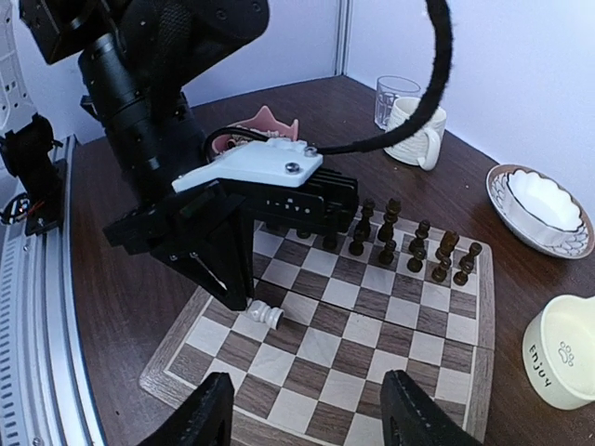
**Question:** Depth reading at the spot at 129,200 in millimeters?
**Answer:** around 413 millimetres

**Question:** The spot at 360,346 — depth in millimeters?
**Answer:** around 252 millimetres

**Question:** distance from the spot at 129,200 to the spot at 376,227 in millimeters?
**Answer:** around 343 millimetres

